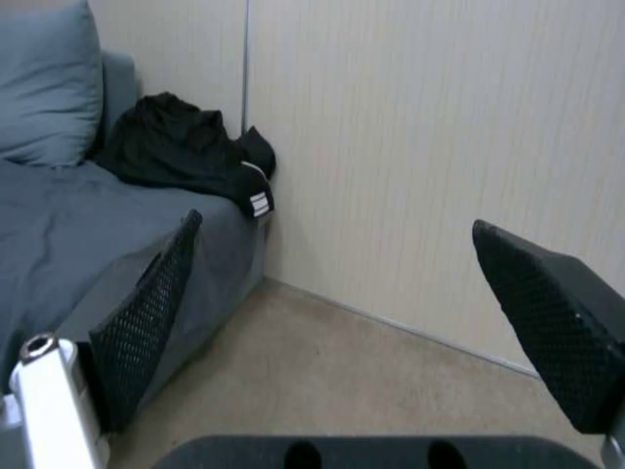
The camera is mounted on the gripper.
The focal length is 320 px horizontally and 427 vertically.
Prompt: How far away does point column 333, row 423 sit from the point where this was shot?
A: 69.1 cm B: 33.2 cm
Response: A

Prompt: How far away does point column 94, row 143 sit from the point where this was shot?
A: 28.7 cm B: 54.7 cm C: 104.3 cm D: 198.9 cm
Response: C

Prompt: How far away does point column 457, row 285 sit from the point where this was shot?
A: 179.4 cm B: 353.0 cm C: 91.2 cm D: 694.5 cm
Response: C

